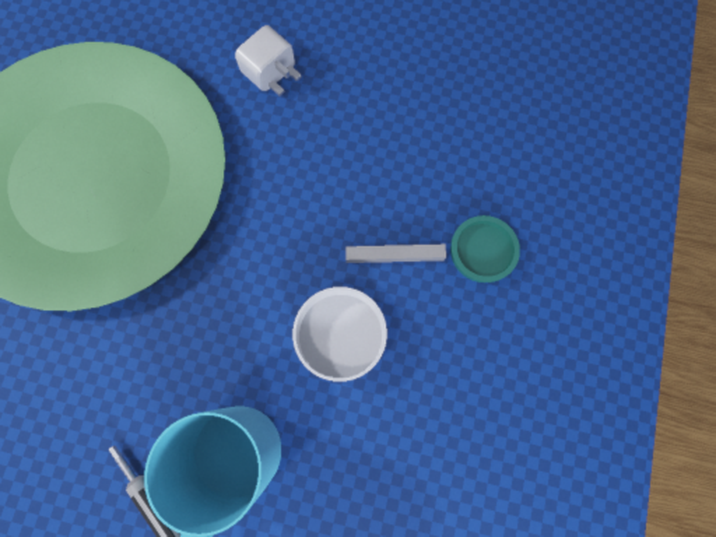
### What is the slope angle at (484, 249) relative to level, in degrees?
0 degrees.

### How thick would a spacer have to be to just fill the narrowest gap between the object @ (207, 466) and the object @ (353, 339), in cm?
5.0 cm.

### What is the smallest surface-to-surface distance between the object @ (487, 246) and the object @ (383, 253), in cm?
0.6 cm.

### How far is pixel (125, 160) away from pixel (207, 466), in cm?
27.5 cm.

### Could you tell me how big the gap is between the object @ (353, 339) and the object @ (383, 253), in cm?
2.6 cm.

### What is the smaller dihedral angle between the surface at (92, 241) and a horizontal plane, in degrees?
0 degrees.

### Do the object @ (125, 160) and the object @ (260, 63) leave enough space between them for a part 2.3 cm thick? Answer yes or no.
Yes.

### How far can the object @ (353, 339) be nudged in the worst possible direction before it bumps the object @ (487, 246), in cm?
7.8 cm.

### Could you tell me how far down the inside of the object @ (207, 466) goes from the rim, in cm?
9.1 cm.

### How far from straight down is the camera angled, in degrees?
13 degrees.

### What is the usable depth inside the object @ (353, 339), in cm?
2.1 cm.

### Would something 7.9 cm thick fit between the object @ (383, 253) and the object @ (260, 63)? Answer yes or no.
Yes.

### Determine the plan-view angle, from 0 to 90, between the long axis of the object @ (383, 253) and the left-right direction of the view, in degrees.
2 degrees.

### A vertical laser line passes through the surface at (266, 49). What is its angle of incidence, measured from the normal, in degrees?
0 degrees.

